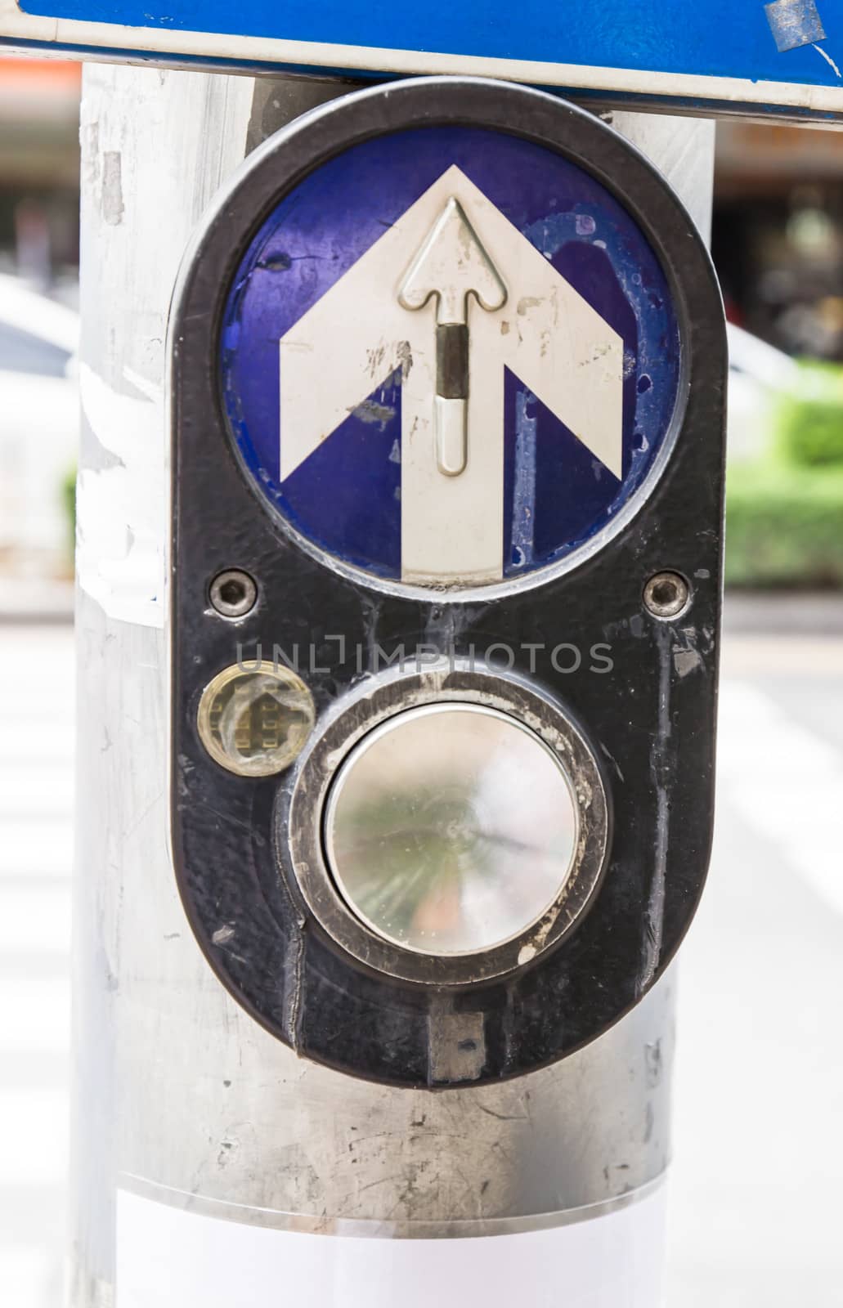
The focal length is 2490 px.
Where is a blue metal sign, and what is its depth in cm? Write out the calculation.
Pixel: (452, 359)
Endpoints: (271, 217), (633, 503)
Span in the image = sqrt((633 - 271)**2 + (503 - 217)**2) = 461 px
True span ~ 10.2 cm
Distance = focal length * true span / span in the image = 2490 * 10.2 / 461 = 55.1 cm
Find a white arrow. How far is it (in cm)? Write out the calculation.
Pixel: (409, 343)
Endpoints: (448, 170), (455, 582)
Span in the image = sqrt((455 - 448)**2 + (582 - 170)**2) = 412 px
True span ~ 9.2 cm
Distance = focal length * true span / span in the image = 2490 * 9.2 / 412 = 55.6 cm
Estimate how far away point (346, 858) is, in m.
0.544
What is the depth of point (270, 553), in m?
0.552
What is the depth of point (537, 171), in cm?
55.2
